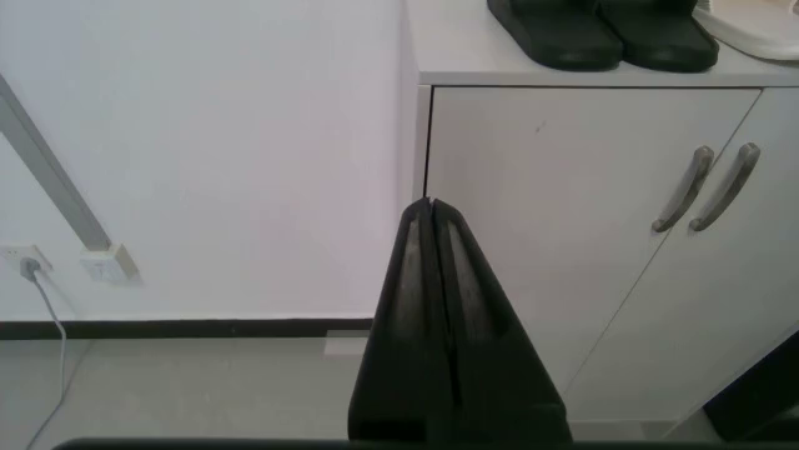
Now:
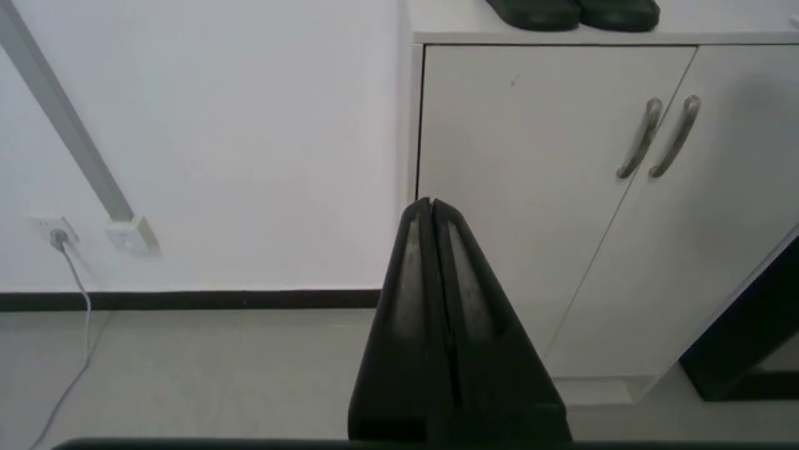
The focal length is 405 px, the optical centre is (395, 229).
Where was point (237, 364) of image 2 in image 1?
[224, 400]
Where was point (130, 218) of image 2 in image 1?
[107, 247]
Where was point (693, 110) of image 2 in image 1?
[750, 160]
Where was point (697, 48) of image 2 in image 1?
[761, 90]
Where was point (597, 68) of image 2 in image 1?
[639, 113]
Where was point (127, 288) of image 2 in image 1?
[107, 316]
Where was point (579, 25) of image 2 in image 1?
[621, 64]
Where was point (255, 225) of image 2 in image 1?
[242, 254]
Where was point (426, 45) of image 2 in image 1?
[434, 86]
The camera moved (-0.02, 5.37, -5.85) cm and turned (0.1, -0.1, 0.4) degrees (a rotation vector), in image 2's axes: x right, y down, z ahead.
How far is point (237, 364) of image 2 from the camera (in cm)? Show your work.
Same point in image 1: (224, 400)
Lens distortion: small
Without the rotation = (224, 400) rotated by (-0.1, 0.1, -0.4) degrees = (226, 402)
Disparity in y = 402 − 364 = 38 px
Pixels from centre = 402 − 229 = 173 px
Depth = (focal length × move down − pixels from centre × move ahead) / disparity = (405 × 5.37 − 173 × (-5.85)) / 38 = (2174.85 − (-1012.05)) / 38 = 3186.9 / 38 = 83.9 cm
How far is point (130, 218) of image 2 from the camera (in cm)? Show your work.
Same point in image 1: (107, 247)
Lens distortion: small
Without the rotation = (107, 247) rotated by (-0.1, 0.1, -0.4) degrees = (108, 250)
Disparity in y = 250 − 218 = 32 px
Pixels from centre = 250 − 229 = 21 px
Depth = (focal length × move down − pixels from centre × move ahead) / disparity = (405 × 5.37 − 21 × (-5.85)) / 32 = (2174.85 − (-122.85)) / 32 = 2297.7 / 32 = 71.8 cm
